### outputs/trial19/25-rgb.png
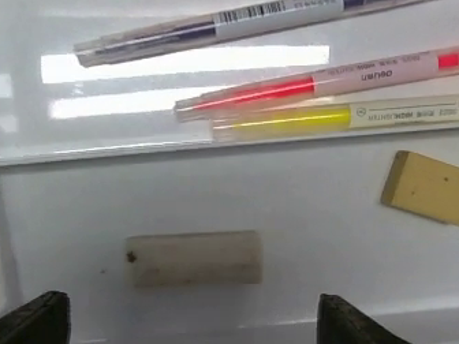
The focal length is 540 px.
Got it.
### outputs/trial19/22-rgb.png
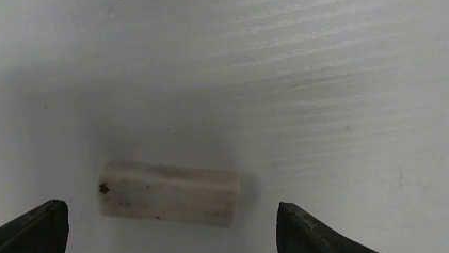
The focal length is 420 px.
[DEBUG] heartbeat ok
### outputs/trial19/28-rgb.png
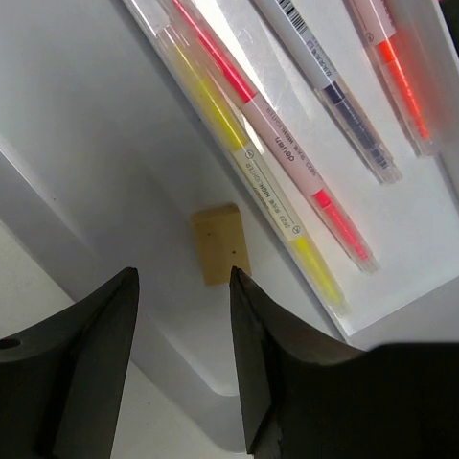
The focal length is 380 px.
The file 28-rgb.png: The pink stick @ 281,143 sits 68 mm from the gripper's fingertips.
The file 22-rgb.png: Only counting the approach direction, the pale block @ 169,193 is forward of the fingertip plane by 11 mm.
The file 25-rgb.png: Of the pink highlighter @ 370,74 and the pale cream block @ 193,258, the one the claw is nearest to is the pale cream block.
